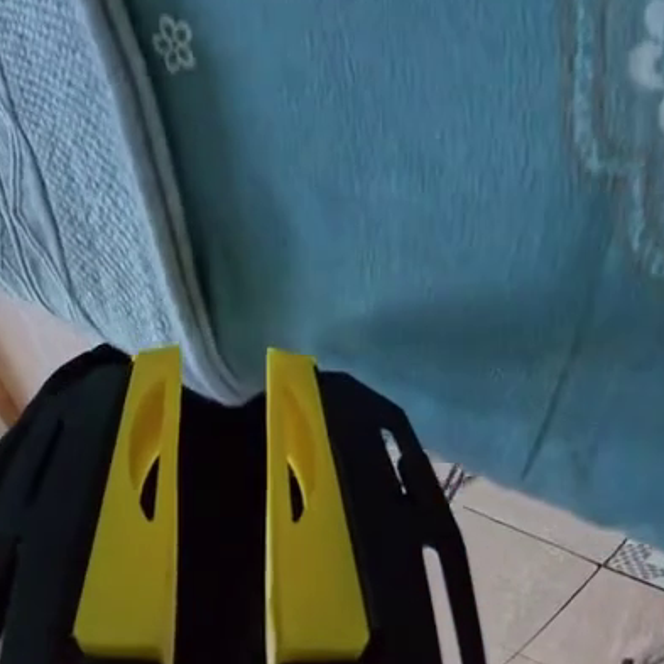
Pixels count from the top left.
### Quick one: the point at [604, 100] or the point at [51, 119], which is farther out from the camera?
I think the point at [51, 119].

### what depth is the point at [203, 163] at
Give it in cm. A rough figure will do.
About 17 cm from the camera.

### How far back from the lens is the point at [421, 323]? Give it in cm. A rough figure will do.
Roughly 16 cm.

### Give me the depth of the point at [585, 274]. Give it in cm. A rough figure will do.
Roughly 13 cm.

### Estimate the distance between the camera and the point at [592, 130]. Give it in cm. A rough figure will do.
About 11 cm from the camera.

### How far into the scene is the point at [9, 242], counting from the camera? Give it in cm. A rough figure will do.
Its depth is about 29 cm.

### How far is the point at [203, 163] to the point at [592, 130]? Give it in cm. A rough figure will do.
Looks like 13 cm.

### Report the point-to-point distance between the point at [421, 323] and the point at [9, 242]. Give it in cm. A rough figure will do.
It's about 30 cm.

